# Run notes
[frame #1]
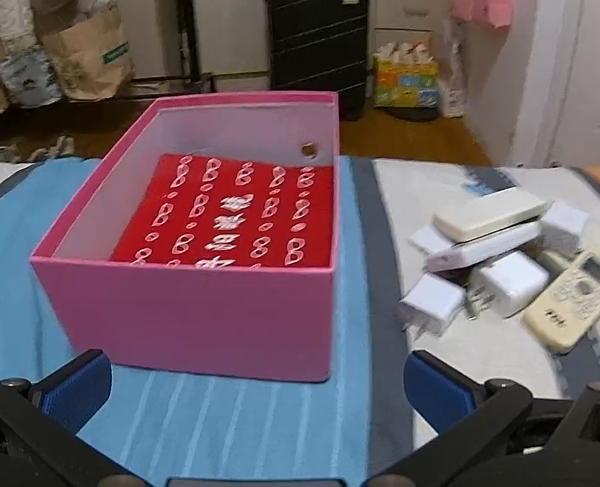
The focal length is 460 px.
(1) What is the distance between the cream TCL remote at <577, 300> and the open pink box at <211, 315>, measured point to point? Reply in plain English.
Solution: Straight-line distance, the cream TCL remote at <577, 300> to the open pink box at <211, 315>: 0.31m.
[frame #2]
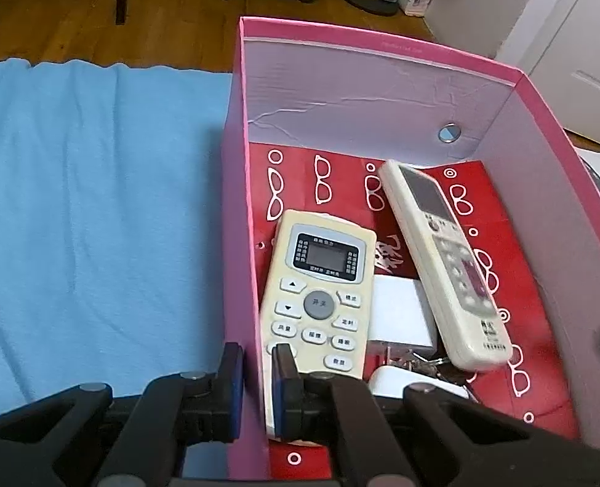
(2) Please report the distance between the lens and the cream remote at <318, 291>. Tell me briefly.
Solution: The cream remote at <318, 291> is at a depth of 0.23m.
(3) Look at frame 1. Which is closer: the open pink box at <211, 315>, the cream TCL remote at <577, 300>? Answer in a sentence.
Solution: Of the cream TCL remote at <577, 300> and the open pink box at <211, 315>, the one nearer the lens is the open pink box.
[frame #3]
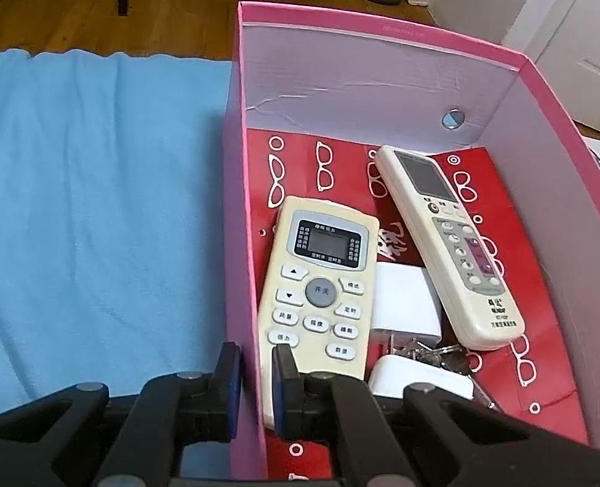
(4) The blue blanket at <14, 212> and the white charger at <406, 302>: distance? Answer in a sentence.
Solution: The distance separating the blue blanket at <14, 212> and the white charger at <406, 302> is roughly 0.24m.
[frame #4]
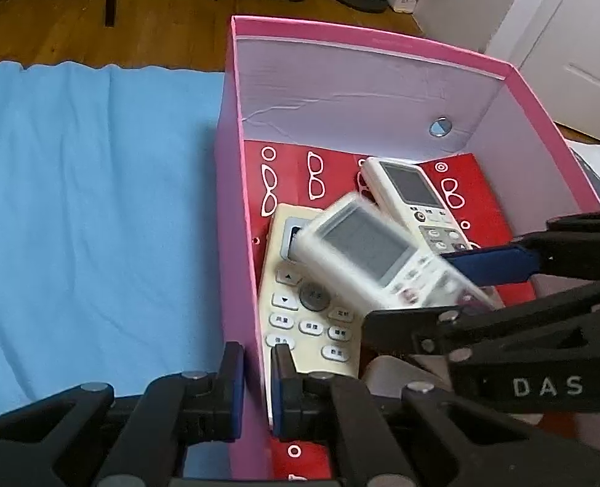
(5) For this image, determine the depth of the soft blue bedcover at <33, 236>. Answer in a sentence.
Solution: The soft blue bedcover at <33, 236> appears at a camera distance of 0.25m.
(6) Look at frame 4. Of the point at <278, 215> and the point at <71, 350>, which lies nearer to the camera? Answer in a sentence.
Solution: Comparing the point at <278, 215> with the point at <71, 350>, the nearer to the camera is the point at <71, 350>.
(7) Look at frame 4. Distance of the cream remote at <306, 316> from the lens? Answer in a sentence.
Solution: The estimated depth of the cream remote at <306, 316> from the camera is 0.23m.
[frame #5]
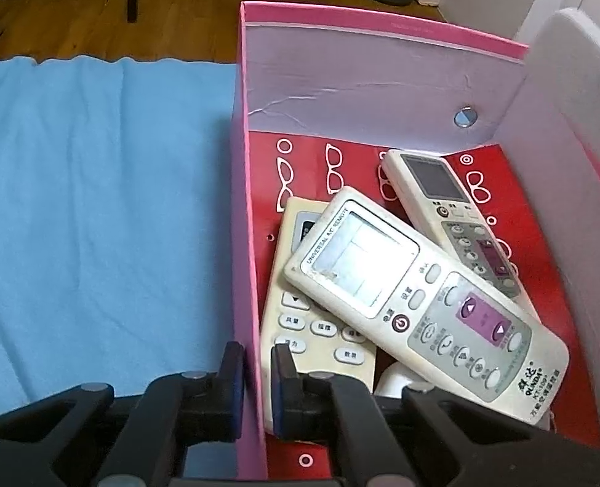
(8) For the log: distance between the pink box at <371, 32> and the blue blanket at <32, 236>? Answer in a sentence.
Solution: The distance separating the pink box at <371, 32> and the blue blanket at <32, 236> is roughly 0.24m.
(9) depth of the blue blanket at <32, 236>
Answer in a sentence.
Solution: Measured from the camera, the blue blanket at <32, 236> is 0.24m away.
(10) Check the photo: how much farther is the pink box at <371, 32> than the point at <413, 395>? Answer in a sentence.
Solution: Behind the point at <413, 395>, at a greater camera distance, sits the pink box at <371, 32>, by 0.16m.
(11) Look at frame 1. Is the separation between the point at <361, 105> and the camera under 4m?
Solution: Yes.
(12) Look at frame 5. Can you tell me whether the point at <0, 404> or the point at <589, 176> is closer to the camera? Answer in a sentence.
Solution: Of the two, the point at <0, 404> and the point at <589, 176>, the one nearest the camera is the point at <0, 404>.
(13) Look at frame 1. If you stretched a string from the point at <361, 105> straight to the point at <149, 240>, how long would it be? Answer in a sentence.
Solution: From the point at <361, 105> to the point at <149, 240> it is 1.44m.
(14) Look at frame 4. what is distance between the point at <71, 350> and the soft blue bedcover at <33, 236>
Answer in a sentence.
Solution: The estimated distance from the soft blue bedcover at <33, 236> to the point at <71, 350> is 0.08m.
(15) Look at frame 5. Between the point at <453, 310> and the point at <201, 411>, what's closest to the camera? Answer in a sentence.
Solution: Of the point at <453, 310> and the point at <201, 411>, the camera is closer to the point at <201, 411>.
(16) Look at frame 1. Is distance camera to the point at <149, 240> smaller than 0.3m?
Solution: No.
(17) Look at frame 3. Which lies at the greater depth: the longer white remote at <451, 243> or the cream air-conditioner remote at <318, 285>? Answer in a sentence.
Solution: Of the longer white remote at <451, 243> and the cream air-conditioner remote at <318, 285>, the camera is farther from the longer white remote.
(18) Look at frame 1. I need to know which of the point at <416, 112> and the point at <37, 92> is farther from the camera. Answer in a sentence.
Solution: Seen from the camera, of the point at <416, 112> and the point at <37, 92> the further one is the point at <416, 112>.
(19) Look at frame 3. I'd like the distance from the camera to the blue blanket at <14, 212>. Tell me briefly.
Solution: The depth of the blue blanket at <14, 212> is 0.24m.
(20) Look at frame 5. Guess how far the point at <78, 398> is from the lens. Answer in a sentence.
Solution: Along the camera's viewing axis, the point at <78, 398> is 0.08m out.
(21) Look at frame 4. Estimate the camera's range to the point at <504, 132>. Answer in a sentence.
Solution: The range from the camera to the point at <504, 132> is 0.31m.
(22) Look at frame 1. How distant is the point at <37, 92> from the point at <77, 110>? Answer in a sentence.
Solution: As the crow flies, the point at <77, 110> to the point at <37, 92> is 0.40m.
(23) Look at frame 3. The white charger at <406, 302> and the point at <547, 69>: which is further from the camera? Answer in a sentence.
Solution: Of the white charger at <406, 302> and the point at <547, 69>, the more distant from the viewpoint is the point at <547, 69>.
